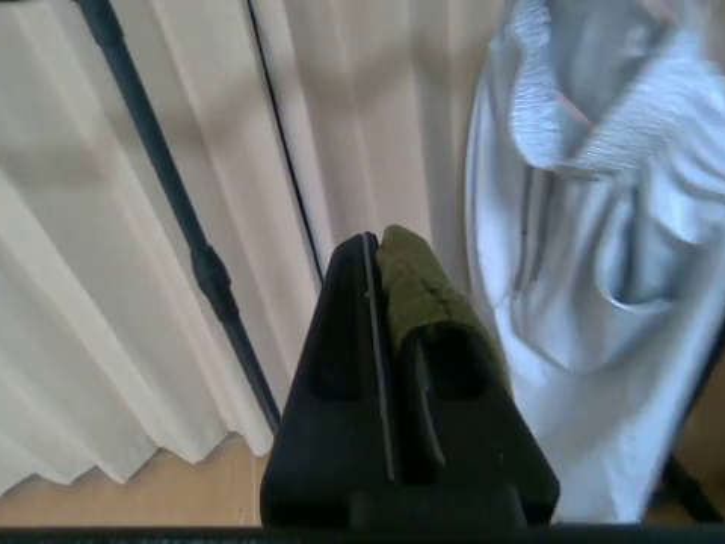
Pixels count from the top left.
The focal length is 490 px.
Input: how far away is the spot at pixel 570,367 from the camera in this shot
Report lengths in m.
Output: 0.621
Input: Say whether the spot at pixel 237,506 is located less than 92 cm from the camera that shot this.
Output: no
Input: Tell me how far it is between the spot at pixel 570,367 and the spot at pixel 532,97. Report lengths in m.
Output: 0.332
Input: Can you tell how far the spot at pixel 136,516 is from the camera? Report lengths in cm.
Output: 117.3
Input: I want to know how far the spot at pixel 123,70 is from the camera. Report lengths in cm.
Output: 37.0
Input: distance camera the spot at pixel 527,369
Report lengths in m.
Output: 0.707
